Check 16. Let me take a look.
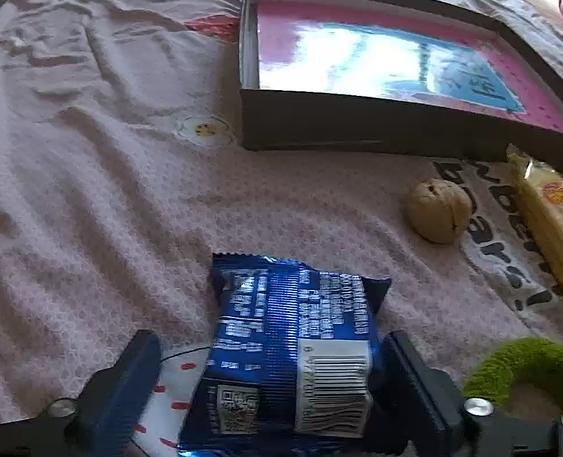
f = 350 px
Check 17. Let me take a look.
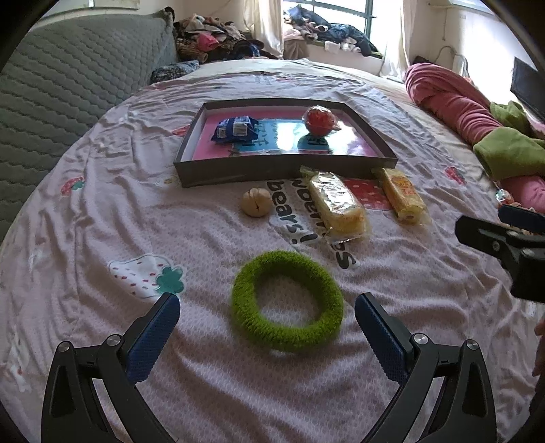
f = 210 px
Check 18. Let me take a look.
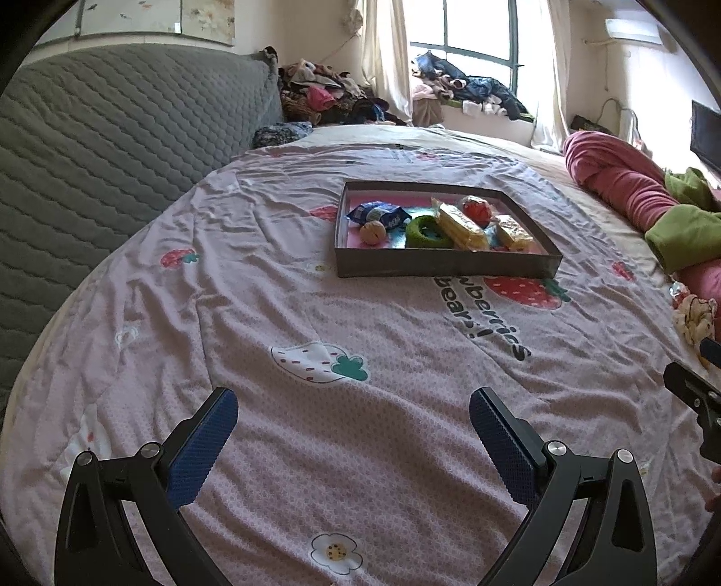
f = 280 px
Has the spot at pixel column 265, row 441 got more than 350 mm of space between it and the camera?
no

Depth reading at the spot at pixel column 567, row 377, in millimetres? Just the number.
186

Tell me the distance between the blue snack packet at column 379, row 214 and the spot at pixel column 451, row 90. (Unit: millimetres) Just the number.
2778

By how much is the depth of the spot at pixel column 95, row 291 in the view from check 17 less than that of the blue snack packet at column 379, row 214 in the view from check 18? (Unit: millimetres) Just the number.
224

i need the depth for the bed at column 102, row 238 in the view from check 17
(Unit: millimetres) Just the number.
182

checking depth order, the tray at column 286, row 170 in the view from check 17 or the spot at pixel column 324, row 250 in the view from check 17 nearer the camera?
spot at pixel column 324, row 250 in the view from check 17

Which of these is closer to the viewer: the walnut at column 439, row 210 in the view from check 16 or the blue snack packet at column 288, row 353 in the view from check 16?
blue snack packet

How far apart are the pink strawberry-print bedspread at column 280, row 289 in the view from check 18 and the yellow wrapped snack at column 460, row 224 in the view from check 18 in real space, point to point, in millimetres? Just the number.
222

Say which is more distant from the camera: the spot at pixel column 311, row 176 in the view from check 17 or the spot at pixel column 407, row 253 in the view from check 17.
spot at pixel column 311, row 176 in the view from check 17

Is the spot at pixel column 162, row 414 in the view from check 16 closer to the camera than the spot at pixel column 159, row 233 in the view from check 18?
yes

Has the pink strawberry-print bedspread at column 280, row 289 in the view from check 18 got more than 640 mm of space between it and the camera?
no

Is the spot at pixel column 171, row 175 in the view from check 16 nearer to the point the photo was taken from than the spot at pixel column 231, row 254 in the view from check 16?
no

